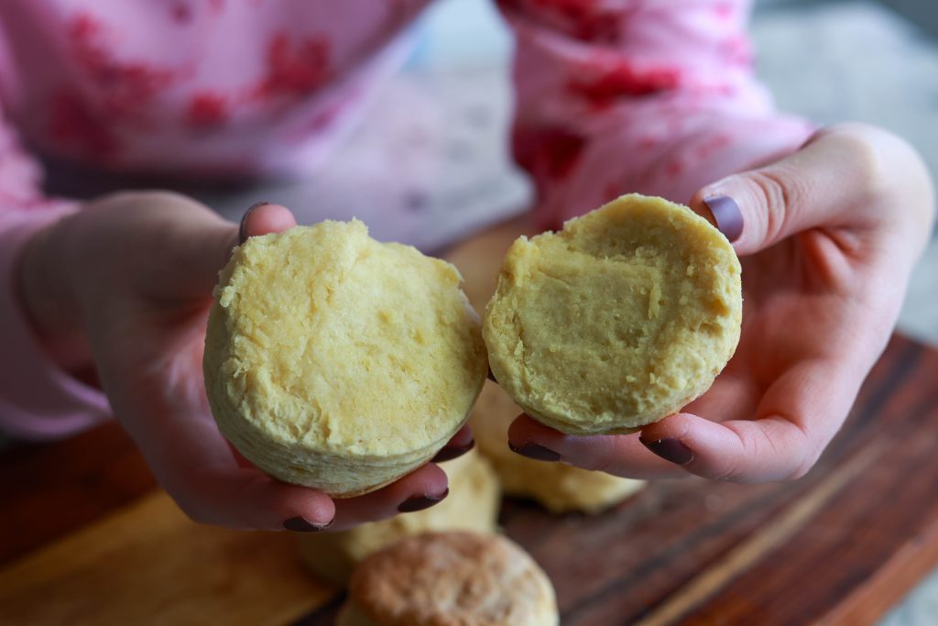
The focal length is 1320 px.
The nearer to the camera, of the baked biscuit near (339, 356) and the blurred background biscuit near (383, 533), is the baked biscuit.
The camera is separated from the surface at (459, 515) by 39.8cm.
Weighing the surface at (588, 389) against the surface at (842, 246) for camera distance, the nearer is the surface at (588, 389).
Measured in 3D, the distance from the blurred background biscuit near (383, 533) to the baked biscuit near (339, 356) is 11.9cm.
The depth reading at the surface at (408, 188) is 57.8cm.
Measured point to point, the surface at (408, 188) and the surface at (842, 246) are 26.9cm apart.
